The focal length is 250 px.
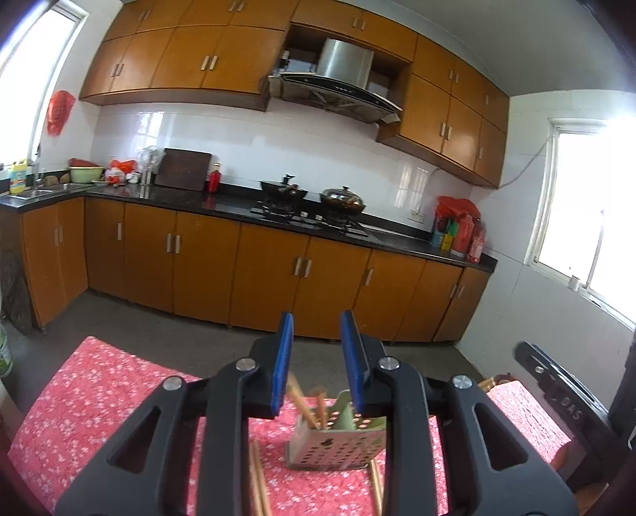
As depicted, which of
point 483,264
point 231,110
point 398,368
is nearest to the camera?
point 398,368

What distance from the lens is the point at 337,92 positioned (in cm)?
121.7

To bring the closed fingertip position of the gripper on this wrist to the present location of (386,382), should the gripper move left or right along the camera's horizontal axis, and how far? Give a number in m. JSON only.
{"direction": "right", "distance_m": 0.024}

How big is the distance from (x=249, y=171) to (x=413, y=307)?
153.7 cm

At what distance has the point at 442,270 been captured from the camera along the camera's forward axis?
61.18 inches

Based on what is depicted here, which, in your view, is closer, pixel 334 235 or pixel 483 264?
pixel 334 235

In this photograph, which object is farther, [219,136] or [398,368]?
[219,136]

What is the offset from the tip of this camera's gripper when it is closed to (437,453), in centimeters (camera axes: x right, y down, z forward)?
(22.7, 33.2, 18.0)

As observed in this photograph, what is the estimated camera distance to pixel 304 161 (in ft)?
5.664

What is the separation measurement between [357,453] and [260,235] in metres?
1.164

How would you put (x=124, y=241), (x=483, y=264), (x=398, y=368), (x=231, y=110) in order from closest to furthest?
(x=398, y=368) → (x=124, y=241) → (x=231, y=110) → (x=483, y=264)

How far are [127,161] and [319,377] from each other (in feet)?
7.000

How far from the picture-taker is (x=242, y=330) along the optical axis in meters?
1.501

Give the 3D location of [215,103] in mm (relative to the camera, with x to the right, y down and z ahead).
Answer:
(-751, -1150, 1420)

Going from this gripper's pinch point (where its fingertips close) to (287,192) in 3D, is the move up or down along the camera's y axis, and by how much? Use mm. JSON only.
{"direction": "up", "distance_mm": 422}

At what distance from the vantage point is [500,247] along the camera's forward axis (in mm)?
1615

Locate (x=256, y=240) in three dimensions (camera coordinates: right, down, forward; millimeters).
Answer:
(-329, -103, 1293)

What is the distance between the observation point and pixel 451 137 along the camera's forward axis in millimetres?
1462

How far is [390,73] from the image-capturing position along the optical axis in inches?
59.10

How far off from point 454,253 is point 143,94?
272.1cm

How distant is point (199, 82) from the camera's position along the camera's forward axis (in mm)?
1093

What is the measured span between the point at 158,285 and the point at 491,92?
3021 mm

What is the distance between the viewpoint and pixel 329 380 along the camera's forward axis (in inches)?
50.33

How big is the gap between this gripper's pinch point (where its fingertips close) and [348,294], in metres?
1.387

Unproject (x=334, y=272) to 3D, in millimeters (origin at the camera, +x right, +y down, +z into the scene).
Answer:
(100, 76, 1428)

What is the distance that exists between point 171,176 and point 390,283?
68.43 inches

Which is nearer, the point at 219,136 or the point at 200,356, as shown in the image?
the point at 200,356
